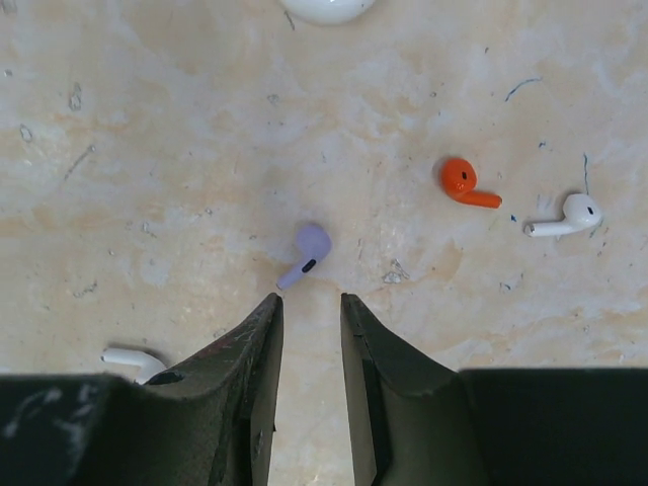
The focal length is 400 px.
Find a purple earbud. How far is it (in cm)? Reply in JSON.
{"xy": [314, 243], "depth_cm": 18.1}
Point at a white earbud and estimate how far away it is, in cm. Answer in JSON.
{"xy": [583, 215], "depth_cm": 17.8}
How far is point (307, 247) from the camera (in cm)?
18.1
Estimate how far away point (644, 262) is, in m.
0.20
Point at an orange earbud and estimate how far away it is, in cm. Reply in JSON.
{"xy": [458, 172], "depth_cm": 17.0}
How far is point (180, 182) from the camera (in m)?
0.17
